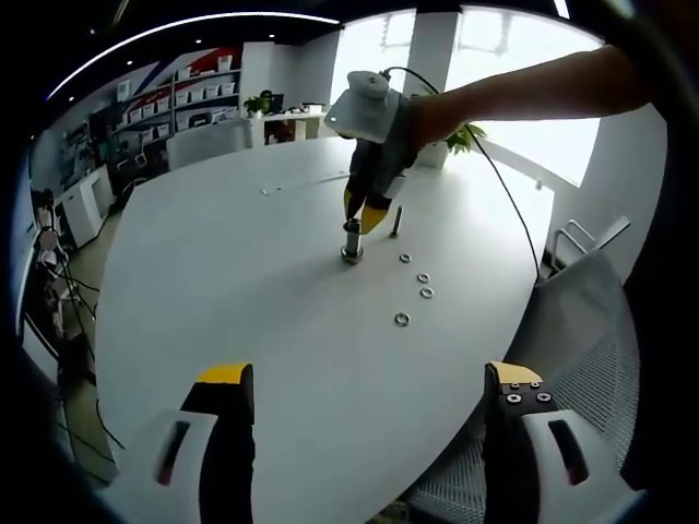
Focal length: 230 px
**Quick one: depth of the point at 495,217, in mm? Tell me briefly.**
The estimated depth of the point at 495,217 from the camera is 582 millimeters.

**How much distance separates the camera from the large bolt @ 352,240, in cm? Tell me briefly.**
Seen from the camera, the large bolt @ 352,240 lies at a depth of 33.1 centimeters.

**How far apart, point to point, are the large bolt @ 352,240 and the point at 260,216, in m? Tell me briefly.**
Measured point to point, the large bolt @ 352,240 and the point at 260,216 are 0.228 meters apart.

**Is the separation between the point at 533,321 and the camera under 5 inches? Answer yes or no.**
No.

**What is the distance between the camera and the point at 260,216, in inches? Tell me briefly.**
In this image, the depth of the point at 260,216 is roughly 17.0 inches.

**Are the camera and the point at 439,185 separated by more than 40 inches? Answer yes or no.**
No.

